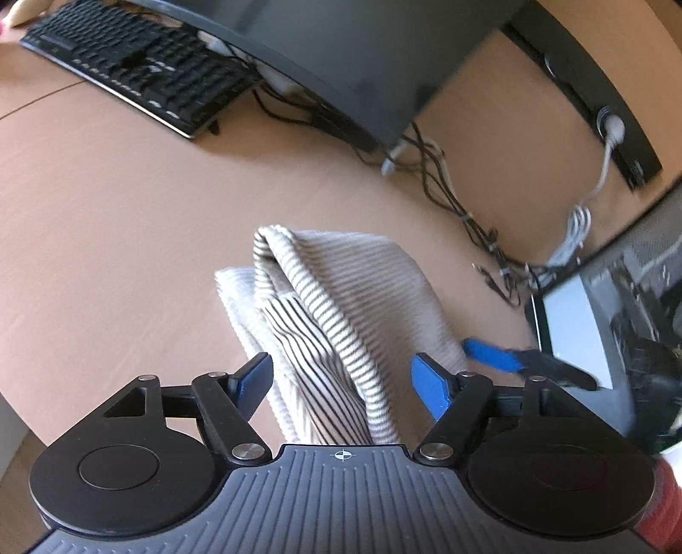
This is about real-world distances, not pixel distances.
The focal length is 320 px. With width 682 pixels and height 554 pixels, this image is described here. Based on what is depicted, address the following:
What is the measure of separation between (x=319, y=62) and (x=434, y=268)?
0.854 ft

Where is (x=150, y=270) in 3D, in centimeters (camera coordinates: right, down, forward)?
(-12.4, -0.5, 18.5)

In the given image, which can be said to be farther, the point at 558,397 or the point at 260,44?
the point at 260,44

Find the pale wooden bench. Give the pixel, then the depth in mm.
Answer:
[106,239], 175 mm

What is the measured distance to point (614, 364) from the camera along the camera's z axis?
0.964 feet

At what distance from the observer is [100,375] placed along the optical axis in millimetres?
134

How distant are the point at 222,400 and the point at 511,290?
1.657 ft

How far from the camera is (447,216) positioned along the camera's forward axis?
47.8 cm

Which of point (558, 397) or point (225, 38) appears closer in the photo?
point (558, 397)

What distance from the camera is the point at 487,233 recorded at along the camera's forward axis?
0.513 meters

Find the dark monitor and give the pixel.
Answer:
[341,55]

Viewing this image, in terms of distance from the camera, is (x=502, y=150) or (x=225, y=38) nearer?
(x=225, y=38)

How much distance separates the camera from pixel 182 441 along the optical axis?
0.061m

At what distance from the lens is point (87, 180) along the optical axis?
18.5cm

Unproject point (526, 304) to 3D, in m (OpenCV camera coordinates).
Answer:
(0.316, 0.044, 0.490)

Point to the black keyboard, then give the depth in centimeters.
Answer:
(136, 72), 23.2 centimeters

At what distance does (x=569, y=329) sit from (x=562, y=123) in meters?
0.309

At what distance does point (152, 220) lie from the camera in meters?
0.204

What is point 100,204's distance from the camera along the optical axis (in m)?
0.183

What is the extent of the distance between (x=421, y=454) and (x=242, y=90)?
357 millimetres
